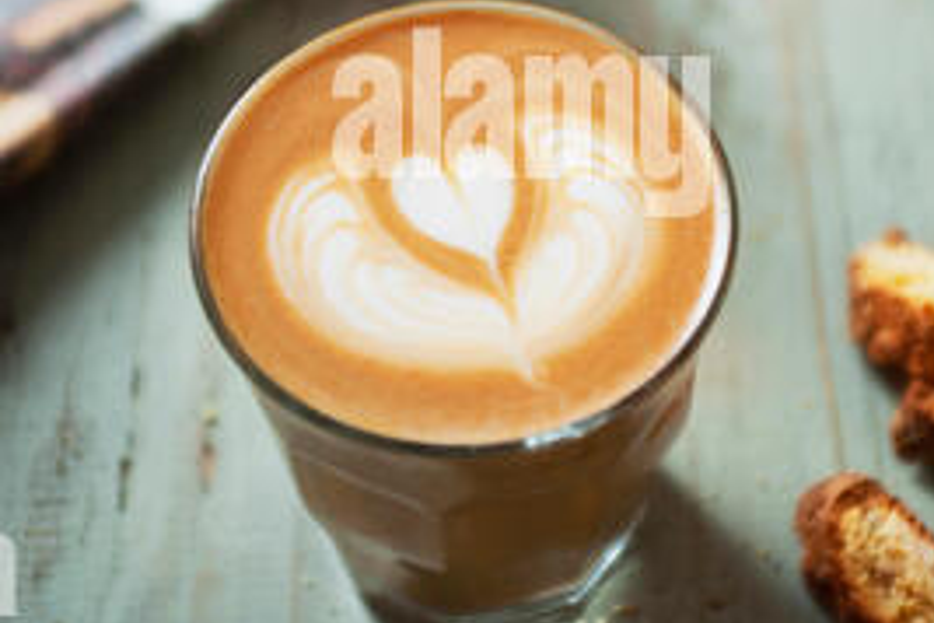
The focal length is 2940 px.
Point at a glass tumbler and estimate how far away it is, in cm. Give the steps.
Location: (487, 488)
Edge pixels: (194, 264), (620, 551)
Apparent span = sqrt((620 - 194)^2 + (551 - 264)^2) = 514 px
Actual span ≈ 8.2 cm
Depth = focal length * actual span / apparent span = 2940 * 8.2 / 514 = 46.9 cm
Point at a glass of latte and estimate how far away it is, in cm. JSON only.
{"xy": [467, 295], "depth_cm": 47.0}
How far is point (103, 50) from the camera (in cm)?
57.0
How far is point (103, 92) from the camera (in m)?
0.565
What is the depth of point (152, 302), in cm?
55.0
